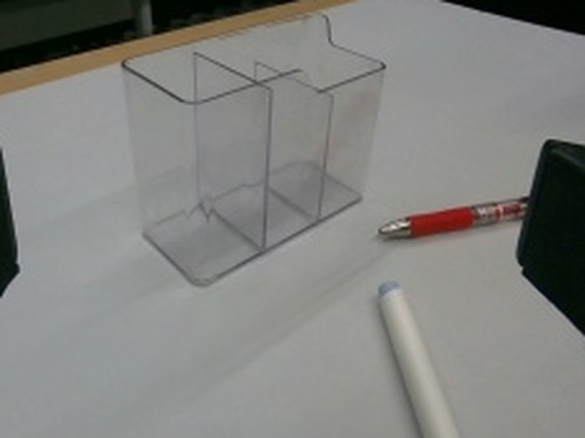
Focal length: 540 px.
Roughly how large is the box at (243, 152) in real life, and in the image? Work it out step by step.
True span ≈ 13.4 cm
Edges: (134, 180), (373, 120)
Span in the image = sqrt((373 - 134)^2 + (180 - 120)^2) = 246 px
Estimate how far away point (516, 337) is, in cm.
24.5
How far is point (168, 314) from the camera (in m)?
0.263
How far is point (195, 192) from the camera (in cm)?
24.6
